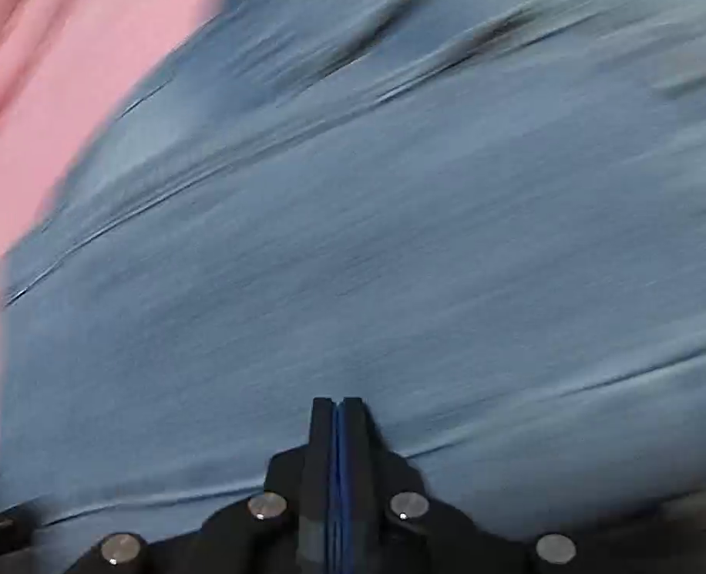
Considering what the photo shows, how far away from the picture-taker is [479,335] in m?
0.127

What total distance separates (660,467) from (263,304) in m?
0.138

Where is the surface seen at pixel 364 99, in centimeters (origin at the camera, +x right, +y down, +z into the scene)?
(0.5, -7.5, 18.0)

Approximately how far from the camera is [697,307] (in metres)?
0.098

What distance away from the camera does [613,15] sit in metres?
0.135

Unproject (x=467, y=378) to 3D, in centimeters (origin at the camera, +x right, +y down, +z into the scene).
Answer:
(3.1, 2.5, 12.4)

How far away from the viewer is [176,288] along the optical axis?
0.652ft

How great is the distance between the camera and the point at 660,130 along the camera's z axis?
0.387ft

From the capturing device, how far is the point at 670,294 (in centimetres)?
10.3

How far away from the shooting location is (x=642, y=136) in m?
0.121

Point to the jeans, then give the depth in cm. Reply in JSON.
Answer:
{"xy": [454, 218], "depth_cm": 14.4}

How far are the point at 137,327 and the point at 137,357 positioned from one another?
1.6cm

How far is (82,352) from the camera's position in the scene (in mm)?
225

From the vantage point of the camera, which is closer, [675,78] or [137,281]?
[675,78]

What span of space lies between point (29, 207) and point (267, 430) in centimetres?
40.5

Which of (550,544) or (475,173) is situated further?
(475,173)

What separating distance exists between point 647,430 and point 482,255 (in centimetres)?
6.8

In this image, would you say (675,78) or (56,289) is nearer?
(675,78)
